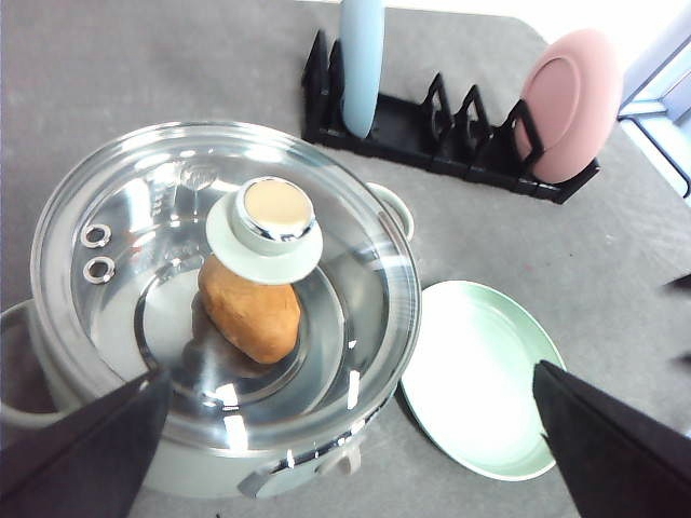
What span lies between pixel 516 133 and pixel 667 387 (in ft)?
1.282

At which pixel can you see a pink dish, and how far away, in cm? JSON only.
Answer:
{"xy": [571, 104], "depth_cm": 60.6}

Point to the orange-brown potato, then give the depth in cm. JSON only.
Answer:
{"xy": [254, 317], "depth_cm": 34.8}

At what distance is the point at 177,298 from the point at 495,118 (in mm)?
614

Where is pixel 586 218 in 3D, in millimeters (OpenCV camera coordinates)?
(346, -61, 751)

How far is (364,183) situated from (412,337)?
13.5cm

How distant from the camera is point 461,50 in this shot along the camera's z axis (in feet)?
2.954

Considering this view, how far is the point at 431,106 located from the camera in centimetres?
69.9

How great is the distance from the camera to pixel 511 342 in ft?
1.830

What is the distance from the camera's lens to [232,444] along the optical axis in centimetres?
26.7

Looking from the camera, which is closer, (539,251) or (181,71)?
(181,71)

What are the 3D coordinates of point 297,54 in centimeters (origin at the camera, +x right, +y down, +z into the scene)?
(-8.9, -29.3, 70.7)

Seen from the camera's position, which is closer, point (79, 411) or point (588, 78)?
point (79, 411)

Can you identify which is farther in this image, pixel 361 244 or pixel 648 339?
pixel 648 339

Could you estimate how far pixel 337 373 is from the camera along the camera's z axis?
15.97 inches

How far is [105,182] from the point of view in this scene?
32.2cm

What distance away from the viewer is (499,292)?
0.560m

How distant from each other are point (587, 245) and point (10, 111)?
721 mm

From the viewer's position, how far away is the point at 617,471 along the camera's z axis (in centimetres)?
7.8
